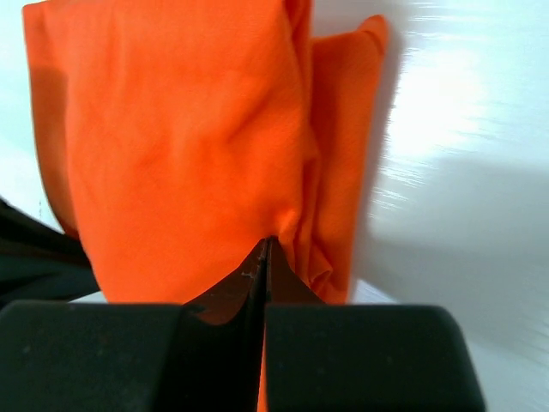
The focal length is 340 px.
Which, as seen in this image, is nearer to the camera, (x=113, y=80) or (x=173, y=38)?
(x=173, y=38)

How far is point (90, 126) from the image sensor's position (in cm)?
19.3

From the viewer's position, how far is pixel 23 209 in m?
0.360

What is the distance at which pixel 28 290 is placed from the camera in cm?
21.6

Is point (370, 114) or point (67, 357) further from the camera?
point (370, 114)

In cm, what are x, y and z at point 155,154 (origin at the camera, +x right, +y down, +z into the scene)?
(-6.3, -2.4, 16.6)

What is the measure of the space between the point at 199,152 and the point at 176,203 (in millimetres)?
35

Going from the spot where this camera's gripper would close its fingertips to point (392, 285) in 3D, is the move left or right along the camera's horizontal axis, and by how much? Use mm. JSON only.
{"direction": "right", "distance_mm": 50}

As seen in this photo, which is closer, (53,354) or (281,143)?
(53,354)

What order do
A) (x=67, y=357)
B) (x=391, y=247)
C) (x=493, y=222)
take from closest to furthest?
(x=67, y=357), (x=493, y=222), (x=391, y=247)

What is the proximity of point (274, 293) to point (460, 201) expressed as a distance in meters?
0.072

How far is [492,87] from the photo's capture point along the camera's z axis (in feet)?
0.331

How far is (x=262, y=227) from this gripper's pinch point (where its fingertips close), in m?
0.014

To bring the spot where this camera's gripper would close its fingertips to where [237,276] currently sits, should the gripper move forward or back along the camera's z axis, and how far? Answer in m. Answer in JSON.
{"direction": "back", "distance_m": 0.048}

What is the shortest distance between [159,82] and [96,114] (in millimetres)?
59

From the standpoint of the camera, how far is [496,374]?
0.120 m

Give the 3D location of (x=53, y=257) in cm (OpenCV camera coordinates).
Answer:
(-14.7, 3.5, 21.4)

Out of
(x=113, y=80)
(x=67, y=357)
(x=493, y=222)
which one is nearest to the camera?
(x=67, y=357)

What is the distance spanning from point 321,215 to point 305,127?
0.113ft

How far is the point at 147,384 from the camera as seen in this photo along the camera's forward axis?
1.16 inches

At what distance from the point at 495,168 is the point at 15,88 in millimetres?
373

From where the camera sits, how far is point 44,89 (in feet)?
0.721

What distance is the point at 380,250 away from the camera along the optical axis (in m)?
0.134

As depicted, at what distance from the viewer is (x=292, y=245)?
5.18 inches

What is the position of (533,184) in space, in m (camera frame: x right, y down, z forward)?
(0.076, -0.006, 0.101)

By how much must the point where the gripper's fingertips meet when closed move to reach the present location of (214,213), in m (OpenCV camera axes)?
(-0.025, -0.015, 0.002)

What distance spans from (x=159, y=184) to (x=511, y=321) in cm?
15.9
